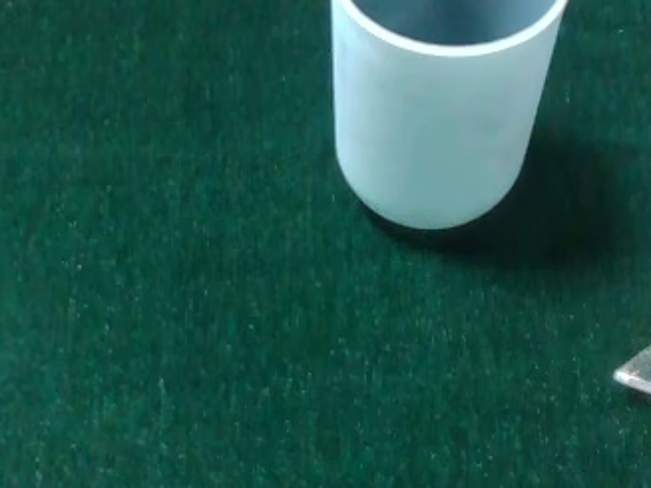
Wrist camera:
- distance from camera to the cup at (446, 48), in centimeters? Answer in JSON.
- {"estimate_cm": 34}
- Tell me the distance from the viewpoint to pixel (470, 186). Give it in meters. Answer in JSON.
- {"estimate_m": 0.40}
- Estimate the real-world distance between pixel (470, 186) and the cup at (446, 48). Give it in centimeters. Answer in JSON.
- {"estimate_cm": 7}
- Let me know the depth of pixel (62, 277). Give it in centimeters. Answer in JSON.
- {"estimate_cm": 42}
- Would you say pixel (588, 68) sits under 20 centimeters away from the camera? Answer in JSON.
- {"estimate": false}
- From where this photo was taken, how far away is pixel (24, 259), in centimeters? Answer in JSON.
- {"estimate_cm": 42}
